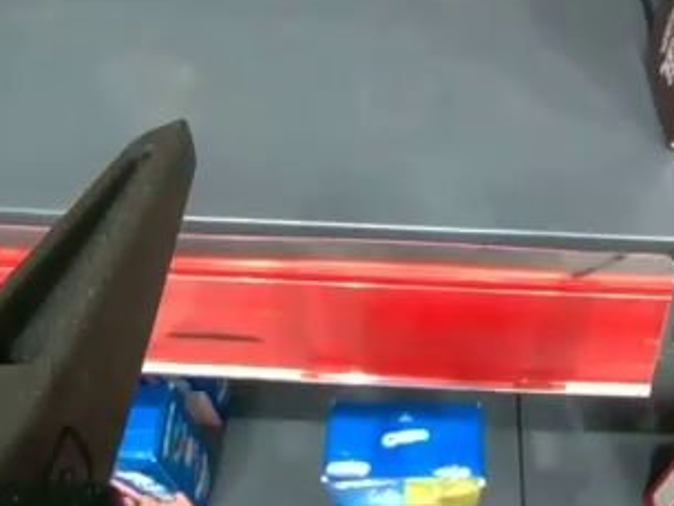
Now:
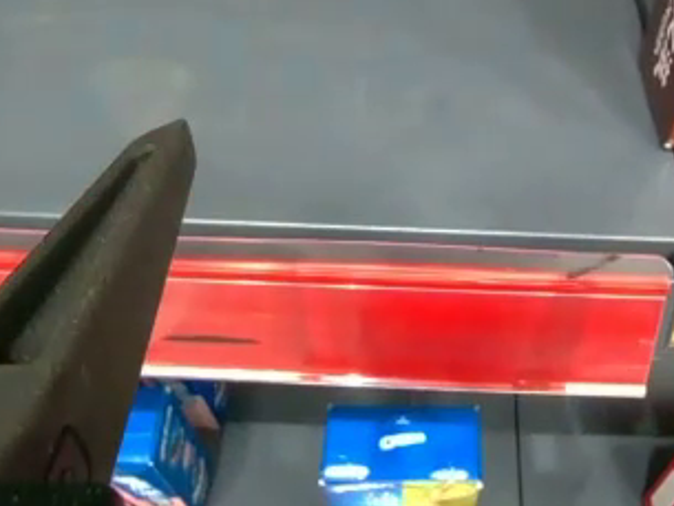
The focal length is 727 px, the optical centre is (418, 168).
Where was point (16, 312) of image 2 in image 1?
on the gripper
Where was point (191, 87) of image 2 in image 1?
[194, 83]
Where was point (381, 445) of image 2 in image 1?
[384, 442]
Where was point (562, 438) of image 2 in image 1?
[564, 436]
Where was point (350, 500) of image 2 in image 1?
[352, 496]
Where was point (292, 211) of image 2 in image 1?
[297, 208]
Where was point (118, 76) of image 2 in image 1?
[122, 72]
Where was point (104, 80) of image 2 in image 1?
[109, 77]
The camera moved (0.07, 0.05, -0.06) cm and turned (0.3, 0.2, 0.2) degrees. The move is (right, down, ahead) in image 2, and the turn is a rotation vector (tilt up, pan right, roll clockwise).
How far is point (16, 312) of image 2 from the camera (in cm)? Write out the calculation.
Match in image 1: it moves with the camera, so can't triangulate
Depth ≈ 8.2 cm
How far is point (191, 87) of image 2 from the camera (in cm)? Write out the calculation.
Match in image 1: (194, 83)
Lens distortion: small
Corrected for the turn = (194, 83) rotated by (-0.3, -0.2, -0.2) degrees = (191, 88)
Disparity in y = 88 - 87 = 1 px, too small to triangulate
Depth ≈ 23.9 cm
